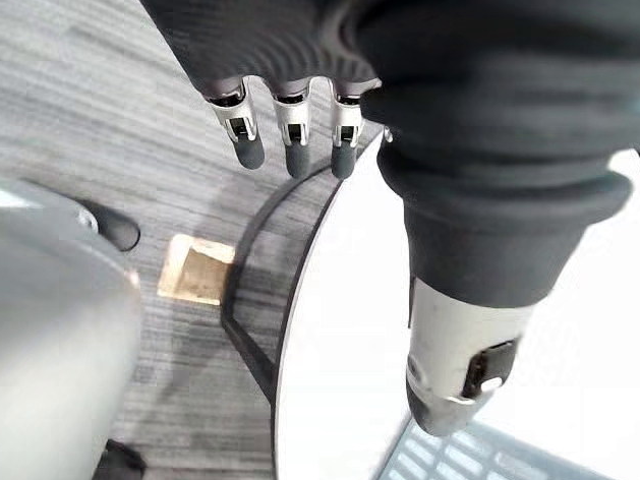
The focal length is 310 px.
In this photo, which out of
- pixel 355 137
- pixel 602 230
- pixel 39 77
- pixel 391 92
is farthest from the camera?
pixel 39 77

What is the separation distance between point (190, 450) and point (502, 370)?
0.633 meters

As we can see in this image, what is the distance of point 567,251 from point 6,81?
0.682m

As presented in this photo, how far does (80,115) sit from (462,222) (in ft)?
2.011

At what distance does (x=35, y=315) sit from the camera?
0.475 feet

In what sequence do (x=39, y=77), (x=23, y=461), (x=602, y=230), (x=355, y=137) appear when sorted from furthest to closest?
(x=39, y=77)
(x=602, y=230)
(x=355, y=137)
(x=23, y=461)

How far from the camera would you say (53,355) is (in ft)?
0.464

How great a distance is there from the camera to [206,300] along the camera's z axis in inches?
21.77

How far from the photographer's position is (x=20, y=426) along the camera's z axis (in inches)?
4.58

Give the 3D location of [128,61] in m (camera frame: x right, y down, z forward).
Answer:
(-0.310, -0.289, 0.516)

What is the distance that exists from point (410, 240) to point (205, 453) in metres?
0.647

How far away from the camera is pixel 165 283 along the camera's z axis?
1.737ft

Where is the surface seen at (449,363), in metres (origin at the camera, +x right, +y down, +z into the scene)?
(0.032, 0.031, 0.075)

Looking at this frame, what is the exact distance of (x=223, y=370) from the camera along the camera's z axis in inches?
22.15

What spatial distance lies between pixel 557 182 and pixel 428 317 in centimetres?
3.8

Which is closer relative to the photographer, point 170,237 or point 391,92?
point 391,92

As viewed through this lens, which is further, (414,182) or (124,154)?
(124,154)

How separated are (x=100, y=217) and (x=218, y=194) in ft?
0.594

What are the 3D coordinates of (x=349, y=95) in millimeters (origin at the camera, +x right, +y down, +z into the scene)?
(15, -71, 152)

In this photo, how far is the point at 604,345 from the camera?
1.043ft

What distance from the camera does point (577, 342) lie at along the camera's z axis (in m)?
0.303

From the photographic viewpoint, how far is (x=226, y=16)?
7.4cm

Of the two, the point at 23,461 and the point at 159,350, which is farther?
the point at 159,350
